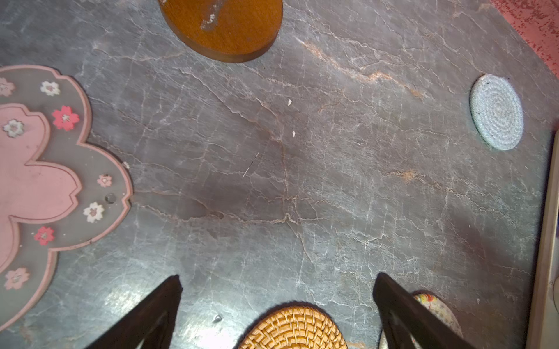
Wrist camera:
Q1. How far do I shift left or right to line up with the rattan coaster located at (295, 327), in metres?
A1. My estimate is 0.016 metres to the right.

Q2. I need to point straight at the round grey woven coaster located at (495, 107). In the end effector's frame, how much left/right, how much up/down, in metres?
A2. You'd move 0.313 metres to the right and 0.041 metres up.

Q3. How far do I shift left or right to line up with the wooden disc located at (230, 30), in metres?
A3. My estimate is 0.038 metres to the left.

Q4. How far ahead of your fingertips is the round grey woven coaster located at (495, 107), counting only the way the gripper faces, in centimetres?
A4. About 22.3 centimetres along the axis.

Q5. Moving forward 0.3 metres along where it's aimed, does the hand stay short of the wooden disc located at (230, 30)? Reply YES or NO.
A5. NO

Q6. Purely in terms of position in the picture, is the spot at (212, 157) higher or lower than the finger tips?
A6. The spot at (212, 157) is higher in the picture.

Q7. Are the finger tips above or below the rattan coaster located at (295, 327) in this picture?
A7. The finger tips appear above the rattan coaster located at (295, 327) in the picture.

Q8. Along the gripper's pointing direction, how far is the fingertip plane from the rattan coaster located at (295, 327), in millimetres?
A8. About 29 millimetres, forward only.

